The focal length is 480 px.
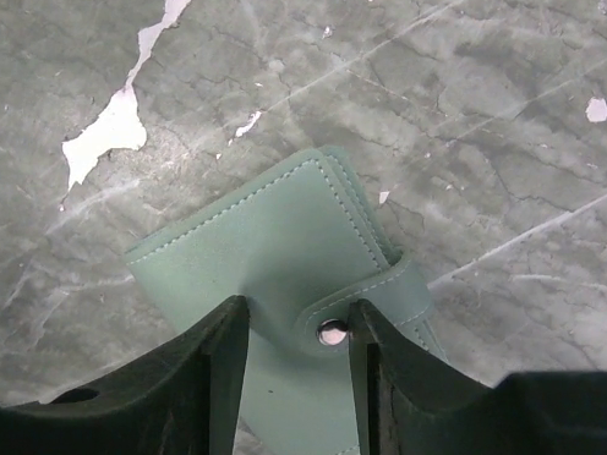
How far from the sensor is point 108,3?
0.461 feet

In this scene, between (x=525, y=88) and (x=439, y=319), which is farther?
(x=439, y=319)

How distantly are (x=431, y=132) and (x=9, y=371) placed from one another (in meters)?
0.18

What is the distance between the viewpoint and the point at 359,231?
149 mm

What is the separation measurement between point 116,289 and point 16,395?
71 millimetres

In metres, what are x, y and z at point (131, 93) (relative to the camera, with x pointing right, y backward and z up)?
(-0.052, -0.149, 0.041)

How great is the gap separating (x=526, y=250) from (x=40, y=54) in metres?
0.17

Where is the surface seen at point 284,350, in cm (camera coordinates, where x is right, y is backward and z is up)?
(-0.7, -16.6, -4.3)

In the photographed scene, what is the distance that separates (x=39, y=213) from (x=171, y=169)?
1.96 inches

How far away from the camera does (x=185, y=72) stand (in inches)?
5.75

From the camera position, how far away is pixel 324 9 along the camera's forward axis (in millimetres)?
138

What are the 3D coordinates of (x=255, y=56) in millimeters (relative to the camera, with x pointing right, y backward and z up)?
(-14, -143, 50)

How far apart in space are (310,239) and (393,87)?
5.2 cm

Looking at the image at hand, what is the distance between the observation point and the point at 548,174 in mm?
151

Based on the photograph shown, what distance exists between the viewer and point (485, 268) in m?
0.16

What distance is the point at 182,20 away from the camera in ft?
0.46

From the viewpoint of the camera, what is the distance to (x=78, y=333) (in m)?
0.18

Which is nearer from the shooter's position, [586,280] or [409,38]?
[409,38]

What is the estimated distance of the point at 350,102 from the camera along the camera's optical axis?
14.6 cm

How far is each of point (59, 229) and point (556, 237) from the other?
169mm

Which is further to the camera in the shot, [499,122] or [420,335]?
[420,335]
